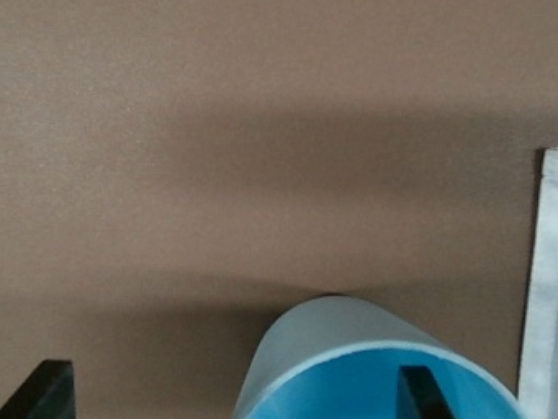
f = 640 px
Compute the depth of pixel (329, 45) in camera coordinates. I need it in cm. Say it as you would aloud.
twenty-one centimetres
How far away does pixel (542, 197) sit from the point where this was shot in cm? Say it as you would aloud.
twenty-two centimetres
What distance is there between pixel (5, 27) and pixel (329, 45) in cm? Say it as you would aloud.
eleven centimetres
does pixel (414, 195) exceed 51 centimetres in distance from the camera
no
